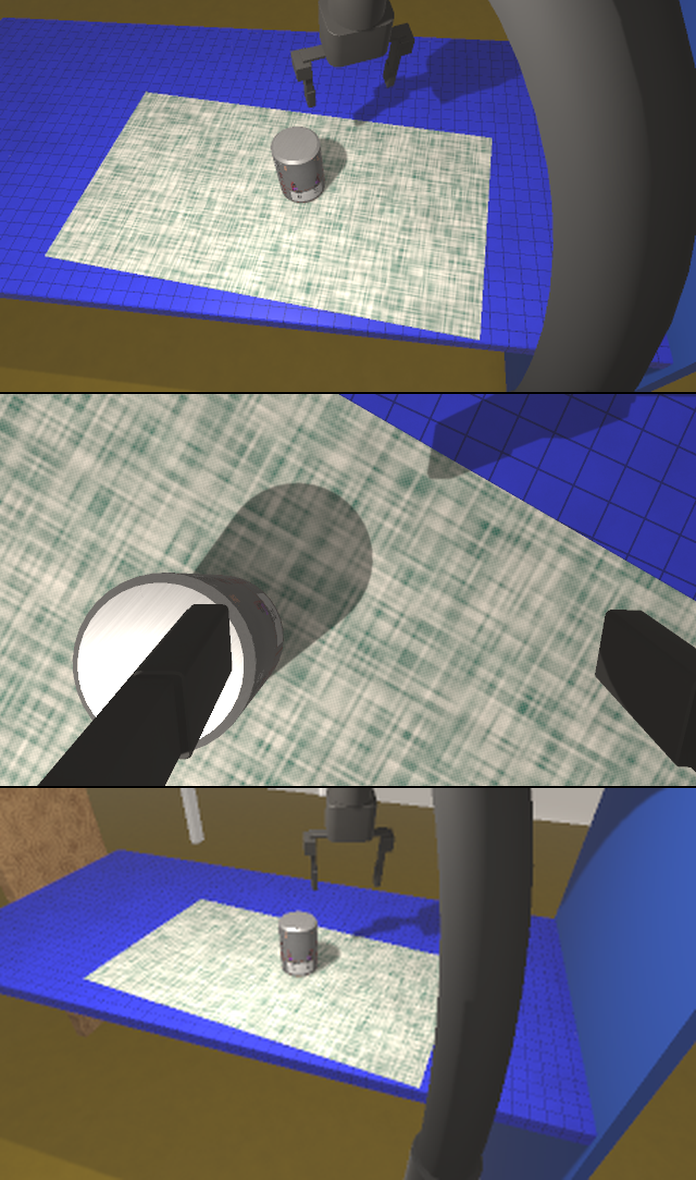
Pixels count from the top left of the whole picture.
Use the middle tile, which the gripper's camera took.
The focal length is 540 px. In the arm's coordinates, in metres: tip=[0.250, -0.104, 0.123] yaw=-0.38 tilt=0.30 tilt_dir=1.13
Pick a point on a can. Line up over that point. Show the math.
Can: at (150, 616)
Spot straight below the gripper: (377, 609)
Error right in the image ≈ -0.096 m
Error up in the image ≈ 0.001 m
Image right, in the arm's axes = (cos(yaw), sin(yaw)) = (cos(-0.38), sin(-0.38)) = (0.929, -0.371)
Image up, in the arm's axes = (-sin(yaw), cos(yaw)) = (0.371, 0.929)
Move = error right · image right + error up · image up = -0.096 · (0.929, -0.371) + 0.001 · (0.371, 0.929) = (-0.089, 0.037) m
Goal = tip + move = (0.250, -0.104) + (-0.089, 0.037) = (0.161, -0.067) m
Length of the move = √((-0.089)² + 0.037²) = 0.096 m
Lined up already (within 0.02 m)? 0.096 ≥ 0.02, so no
